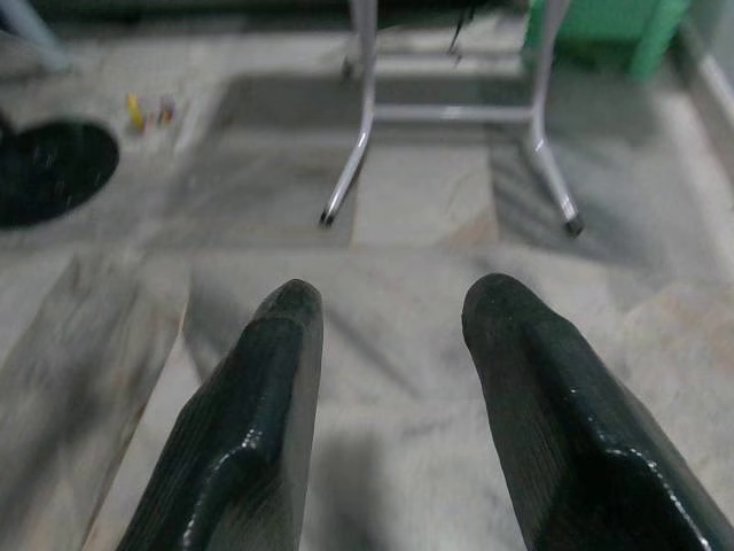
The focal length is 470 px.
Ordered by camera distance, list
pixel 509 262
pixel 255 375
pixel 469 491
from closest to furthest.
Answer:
pixel 255 375
pixel 469 491
pixel 509 262

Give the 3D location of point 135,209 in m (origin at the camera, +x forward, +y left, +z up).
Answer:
(1.038, 0.522, 0.132)

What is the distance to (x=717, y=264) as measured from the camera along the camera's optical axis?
849mm

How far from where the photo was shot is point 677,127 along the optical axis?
103.9cm

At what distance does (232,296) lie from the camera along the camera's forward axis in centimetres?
88.5

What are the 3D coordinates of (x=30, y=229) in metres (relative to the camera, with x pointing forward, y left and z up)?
(1.034, 0.759, 0.088)

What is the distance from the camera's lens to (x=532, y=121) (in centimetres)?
90.6

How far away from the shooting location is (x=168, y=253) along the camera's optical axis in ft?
3.14

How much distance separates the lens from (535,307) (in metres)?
0.08

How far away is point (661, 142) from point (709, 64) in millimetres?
202

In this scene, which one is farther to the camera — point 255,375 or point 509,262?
point 509,262

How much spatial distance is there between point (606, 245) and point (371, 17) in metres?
0.62

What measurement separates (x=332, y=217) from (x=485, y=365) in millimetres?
887

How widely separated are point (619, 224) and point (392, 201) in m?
0.45

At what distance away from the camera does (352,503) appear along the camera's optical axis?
676 millimetres

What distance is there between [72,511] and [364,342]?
52.7 centimetres

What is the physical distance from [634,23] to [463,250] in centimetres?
70.1

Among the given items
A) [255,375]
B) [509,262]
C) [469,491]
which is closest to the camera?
[255,375]

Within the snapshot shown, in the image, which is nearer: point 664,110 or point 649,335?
point 649,335

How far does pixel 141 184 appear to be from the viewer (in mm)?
1085

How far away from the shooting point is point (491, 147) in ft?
3.46

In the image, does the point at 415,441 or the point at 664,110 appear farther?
the point at 664,110

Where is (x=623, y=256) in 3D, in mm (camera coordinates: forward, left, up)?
(871, -483, 22)
